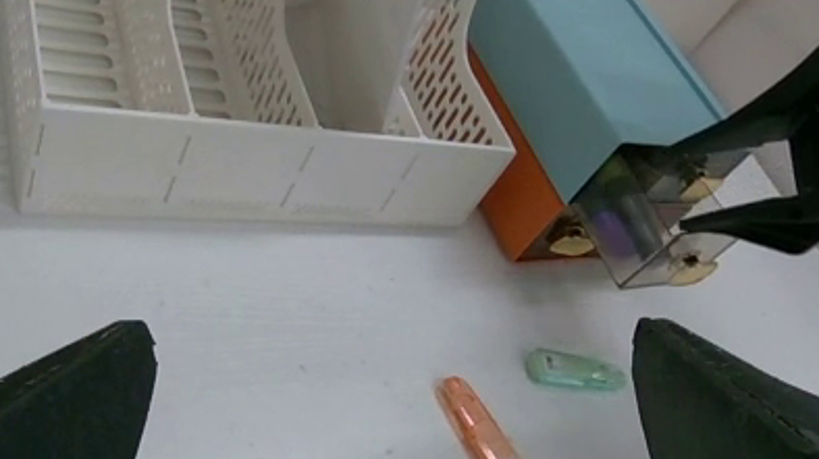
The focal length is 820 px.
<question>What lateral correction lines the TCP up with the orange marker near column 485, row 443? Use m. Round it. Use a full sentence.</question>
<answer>The left/right displacement of the orange marker near column 485, row 443 relative to the tool tip is 0.05 m right.</answer>
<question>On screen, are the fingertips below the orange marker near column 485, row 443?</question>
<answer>No.</answer>
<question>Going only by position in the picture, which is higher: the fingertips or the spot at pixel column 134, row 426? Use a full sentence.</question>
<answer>The fingertips are higher in the picture.</answer>
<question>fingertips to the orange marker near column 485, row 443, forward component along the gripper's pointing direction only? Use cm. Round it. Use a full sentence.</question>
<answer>The along-axis distance from the fingertips to the orange marker near column 485, row 443 works out to 15 cm.</answer>
